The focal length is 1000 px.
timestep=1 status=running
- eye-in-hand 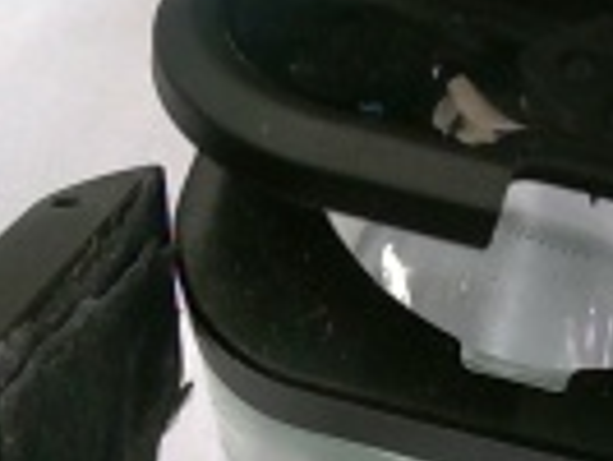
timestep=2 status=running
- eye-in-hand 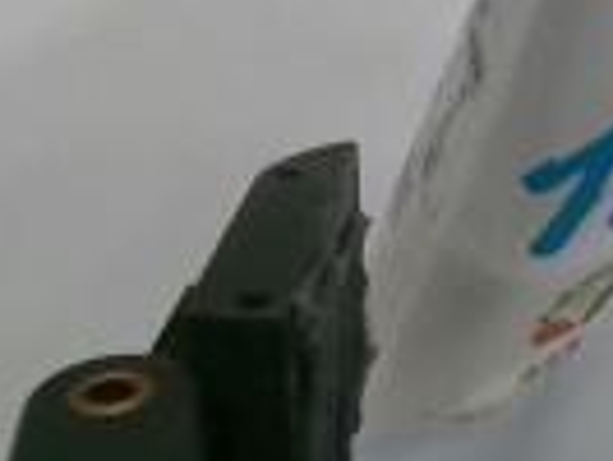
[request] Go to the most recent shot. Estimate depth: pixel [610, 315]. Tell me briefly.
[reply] 235 mm.
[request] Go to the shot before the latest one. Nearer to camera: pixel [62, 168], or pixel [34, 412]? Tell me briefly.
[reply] Pixel [34, 412] is the nearer one.
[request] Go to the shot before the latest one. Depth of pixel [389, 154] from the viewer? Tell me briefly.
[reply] About 70 mm from the camera.
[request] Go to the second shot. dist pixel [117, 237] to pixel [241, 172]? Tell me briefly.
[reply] Looks like 33 mm.
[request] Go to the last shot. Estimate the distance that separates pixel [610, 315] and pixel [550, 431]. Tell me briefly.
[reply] I'd say 34 mm.
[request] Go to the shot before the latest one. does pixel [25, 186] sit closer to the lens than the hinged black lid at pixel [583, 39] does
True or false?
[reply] False
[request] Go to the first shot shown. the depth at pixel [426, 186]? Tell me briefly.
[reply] I'd say 70 mm.
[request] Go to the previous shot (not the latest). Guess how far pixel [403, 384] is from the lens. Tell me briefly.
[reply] 93 mm from the camera.
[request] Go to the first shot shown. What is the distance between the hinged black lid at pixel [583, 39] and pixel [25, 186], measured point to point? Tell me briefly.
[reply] About 140 mm.
